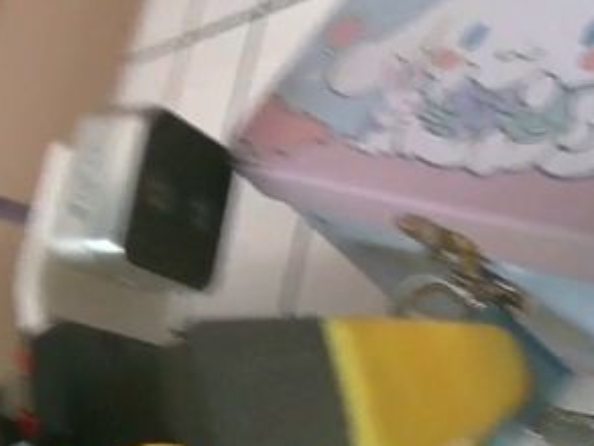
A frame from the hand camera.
### How much more remote from the camera is the spot at pixel (198, 53) than the spot at pixel (590, 231) (inches)? No need to be exact. Just the number.
17

### Compute the depth of the spot at pixel (49, 113) in camera coordinates. (Unit: inches) No need to be exact. Just the number.
28

### Find the depth of the spot at pixel (129, 119). (Unit: inches) No need to be exact. Just the number.
8

### Taking depth into account, what's the distance between the spot at pixel (190, 188) and the spot at pixel (129, 119) (inches)? No need to be exact. Just the number.
1

### Checking: how far is the spot at pixel (190, 188) from my camera right now (inches)? No need to be exact. Just the number.
8

